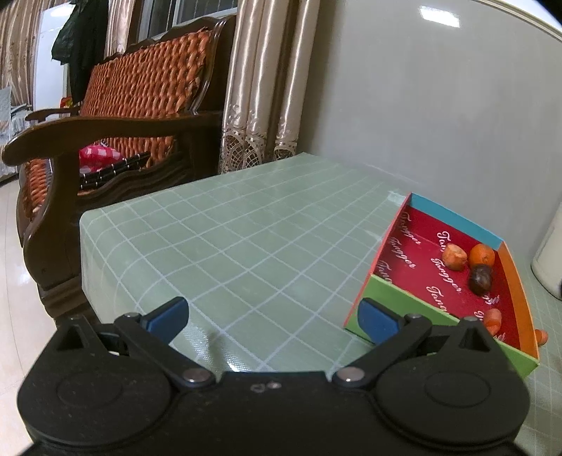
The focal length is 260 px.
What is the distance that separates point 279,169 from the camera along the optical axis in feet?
1.62

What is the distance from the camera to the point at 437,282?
25.8 centimetres

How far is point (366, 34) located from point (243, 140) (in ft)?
1.37

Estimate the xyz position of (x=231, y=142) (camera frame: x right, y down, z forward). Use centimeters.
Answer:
(-11.4, -24.5, 63.6)

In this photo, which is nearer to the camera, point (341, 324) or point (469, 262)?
point (341, 324)

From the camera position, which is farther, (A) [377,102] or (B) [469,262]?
(A) [377,102]

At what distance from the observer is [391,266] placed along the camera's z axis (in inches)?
10.71

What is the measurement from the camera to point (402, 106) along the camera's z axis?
48.8cm

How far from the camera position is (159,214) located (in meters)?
0.29

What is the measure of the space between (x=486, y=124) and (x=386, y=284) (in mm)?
508

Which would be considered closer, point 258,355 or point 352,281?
point 258,355

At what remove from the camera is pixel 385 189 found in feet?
1.64

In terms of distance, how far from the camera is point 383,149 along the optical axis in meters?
0.56

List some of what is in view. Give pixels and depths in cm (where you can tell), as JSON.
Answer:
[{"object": "dark brown fruit", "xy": [479, 279], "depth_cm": 24.4}, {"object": "reddish-orange fruit", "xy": [454, 257], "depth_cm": 27.7}, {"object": "shallow box", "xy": [407, 291]}, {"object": "wooden sofa", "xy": [116, 115]}, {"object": "small orange fruit", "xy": [542, 336]}]

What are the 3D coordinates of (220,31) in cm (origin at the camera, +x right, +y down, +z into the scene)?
(-15.4, -57.5, 55.0)

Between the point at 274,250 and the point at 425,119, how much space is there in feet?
1.55

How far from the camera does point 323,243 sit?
29.4 cm

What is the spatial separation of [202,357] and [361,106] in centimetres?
61.2
